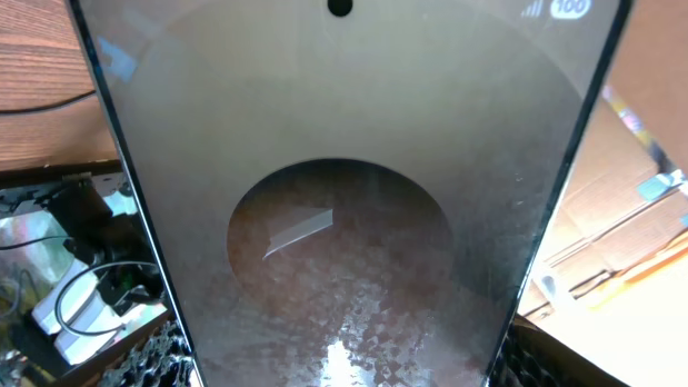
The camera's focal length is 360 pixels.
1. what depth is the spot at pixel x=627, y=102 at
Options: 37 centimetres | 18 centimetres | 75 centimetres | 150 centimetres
75 centimetres
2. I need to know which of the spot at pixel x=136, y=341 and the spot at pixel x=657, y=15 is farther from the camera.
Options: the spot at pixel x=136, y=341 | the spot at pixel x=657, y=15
the spot at pixel x=657, y=15
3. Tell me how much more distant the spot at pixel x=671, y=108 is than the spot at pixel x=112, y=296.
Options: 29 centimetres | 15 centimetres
15 centimetres
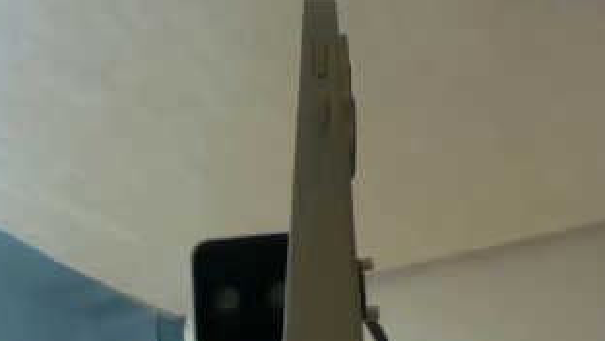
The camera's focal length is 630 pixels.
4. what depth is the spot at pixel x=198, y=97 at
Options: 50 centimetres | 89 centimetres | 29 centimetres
50 centimetres
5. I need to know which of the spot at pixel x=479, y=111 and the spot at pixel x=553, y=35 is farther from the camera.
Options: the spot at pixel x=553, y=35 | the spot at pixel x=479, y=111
the spot at pixel x=479, y=111
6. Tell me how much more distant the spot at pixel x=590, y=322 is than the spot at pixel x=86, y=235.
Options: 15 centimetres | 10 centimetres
15 centimetres
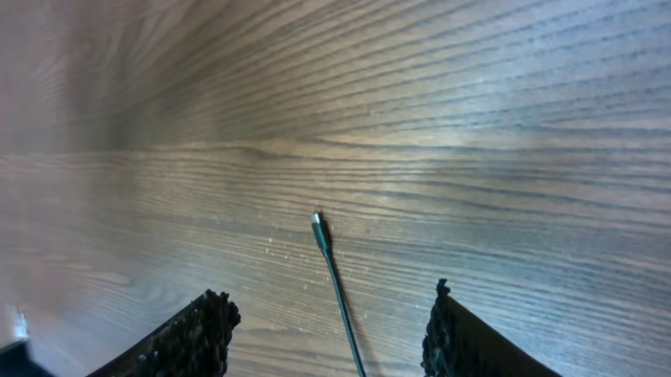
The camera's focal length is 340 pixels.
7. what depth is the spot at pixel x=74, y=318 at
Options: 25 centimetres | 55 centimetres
55 centimetres
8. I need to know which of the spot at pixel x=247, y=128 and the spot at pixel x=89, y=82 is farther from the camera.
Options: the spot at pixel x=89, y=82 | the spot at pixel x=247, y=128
the spot at pixel x=89, y=82
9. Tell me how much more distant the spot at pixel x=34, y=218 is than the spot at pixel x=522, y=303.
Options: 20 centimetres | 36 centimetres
36 centimetres
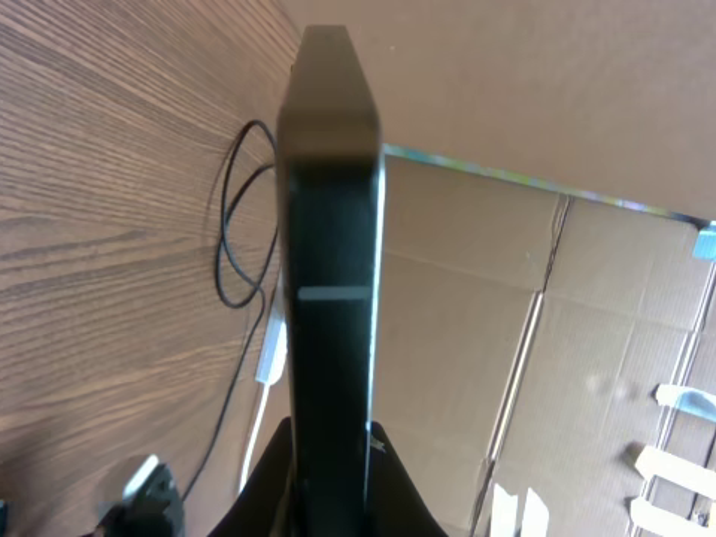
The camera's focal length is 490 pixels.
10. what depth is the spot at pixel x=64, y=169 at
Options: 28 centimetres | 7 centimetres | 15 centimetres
28 centimetres
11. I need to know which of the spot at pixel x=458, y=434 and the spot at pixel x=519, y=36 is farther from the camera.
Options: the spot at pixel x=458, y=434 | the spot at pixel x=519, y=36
the spot at pixel x=458, y=434
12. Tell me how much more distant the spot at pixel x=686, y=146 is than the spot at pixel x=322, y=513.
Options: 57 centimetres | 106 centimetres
57 centimetres
